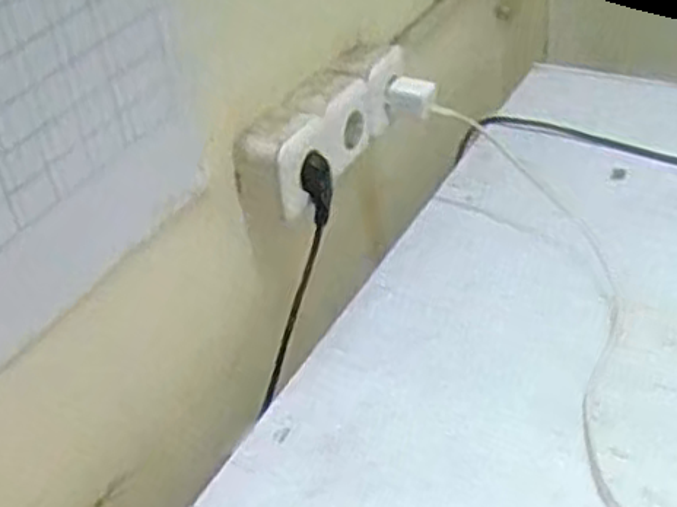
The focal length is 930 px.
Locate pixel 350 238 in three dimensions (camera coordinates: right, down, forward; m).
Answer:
(0.014, -0.018, 1.063)

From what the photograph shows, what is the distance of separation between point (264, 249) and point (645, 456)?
1.259 ft

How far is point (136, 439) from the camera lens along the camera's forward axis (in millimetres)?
781

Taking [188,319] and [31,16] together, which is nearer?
[31,16]

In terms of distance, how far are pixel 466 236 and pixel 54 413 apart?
1.463ft

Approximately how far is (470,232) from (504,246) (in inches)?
1.55

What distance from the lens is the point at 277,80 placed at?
853 millimetres

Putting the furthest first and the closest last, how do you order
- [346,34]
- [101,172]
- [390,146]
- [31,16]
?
[390,146] → [346,34] → [101,172] → [31,16]

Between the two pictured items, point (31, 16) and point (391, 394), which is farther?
point (391, 394)

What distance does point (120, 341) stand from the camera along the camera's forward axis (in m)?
0.74

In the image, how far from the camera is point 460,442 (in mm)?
774

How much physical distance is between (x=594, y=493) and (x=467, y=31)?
32.21 inches

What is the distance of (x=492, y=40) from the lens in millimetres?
1364

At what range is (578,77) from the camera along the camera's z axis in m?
1.21

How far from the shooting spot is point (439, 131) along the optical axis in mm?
1104

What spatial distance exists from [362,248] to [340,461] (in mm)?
366

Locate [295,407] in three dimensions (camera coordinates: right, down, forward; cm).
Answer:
(-3.7, 13.3, 80.0)

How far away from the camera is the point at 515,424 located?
0.78 metres

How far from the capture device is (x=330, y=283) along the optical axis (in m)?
1.06

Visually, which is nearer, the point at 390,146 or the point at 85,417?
the point at 85,417

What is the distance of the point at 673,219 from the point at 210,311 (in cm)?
49.0

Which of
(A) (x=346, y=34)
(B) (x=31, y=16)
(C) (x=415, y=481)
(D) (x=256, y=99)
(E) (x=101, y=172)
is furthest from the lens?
(A) (x=346, y=34)

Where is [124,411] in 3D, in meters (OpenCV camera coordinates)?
(-0.175, 0.130, 0.760)
